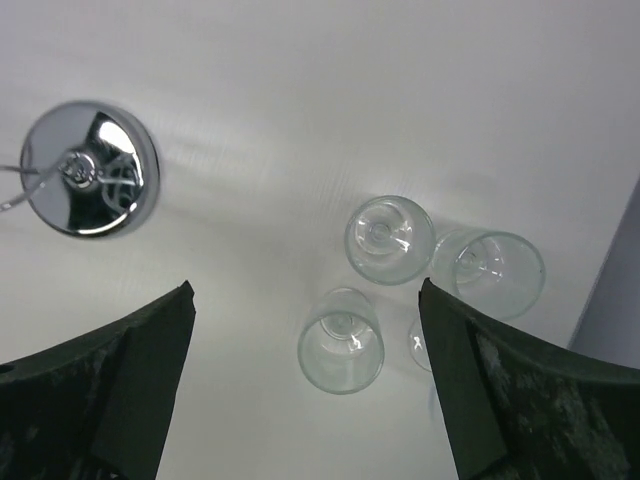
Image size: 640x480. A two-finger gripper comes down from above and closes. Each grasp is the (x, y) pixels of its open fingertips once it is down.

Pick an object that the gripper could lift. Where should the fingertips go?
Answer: [[510, 279], [553, 236]]

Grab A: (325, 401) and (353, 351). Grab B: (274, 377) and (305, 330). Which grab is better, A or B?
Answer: A

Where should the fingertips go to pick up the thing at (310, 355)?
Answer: [[303, 397], [332, 347]]

